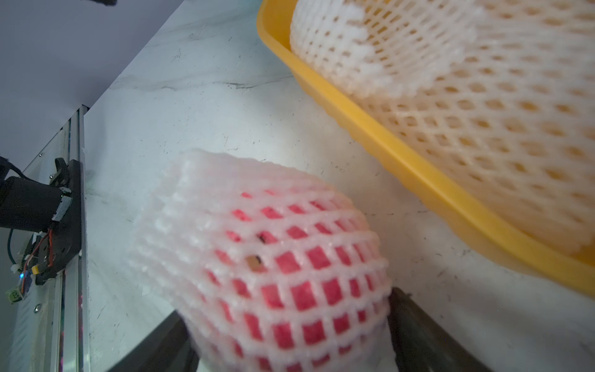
1. Which direction, left or right, aligns the end effector with the yellow tray at pixel (x=490, y=235)?
right
2. Please report the up or down distance, in the wrist camera image, between the gripper's pointing line and the yellow tray at pixel (x=490, y=235). A rough figure will do.
5 centimeters up
